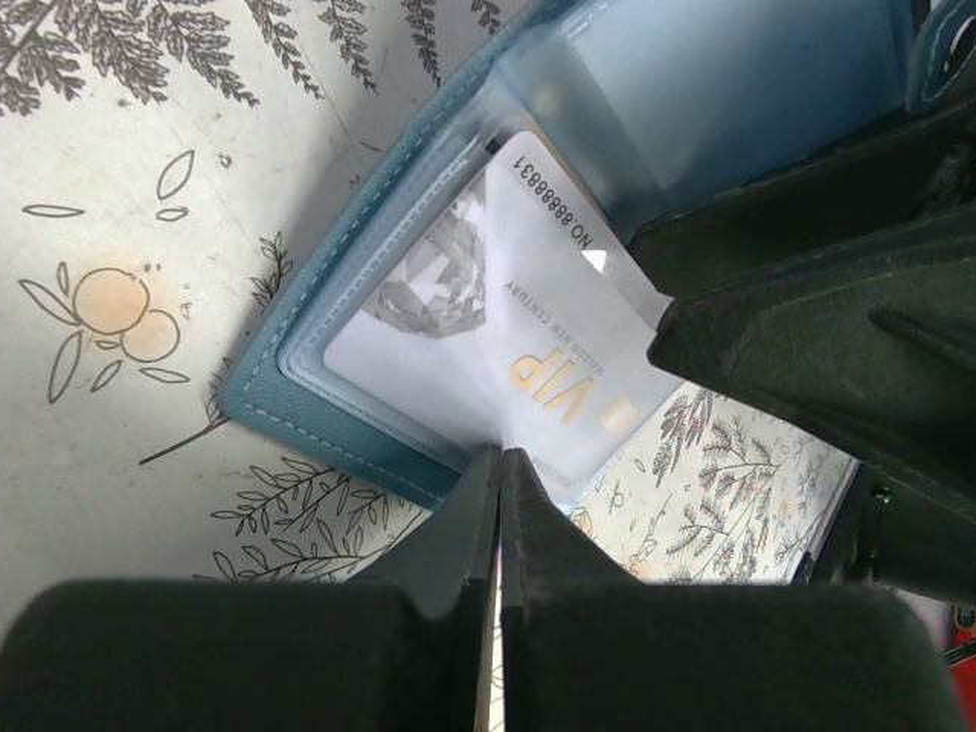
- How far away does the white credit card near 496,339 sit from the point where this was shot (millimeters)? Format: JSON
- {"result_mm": 131}
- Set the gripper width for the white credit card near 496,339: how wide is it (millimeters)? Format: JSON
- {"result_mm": 54}
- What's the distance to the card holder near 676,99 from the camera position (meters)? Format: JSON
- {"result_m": 0.130}
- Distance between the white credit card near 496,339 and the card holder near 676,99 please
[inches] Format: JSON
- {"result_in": 2.3}
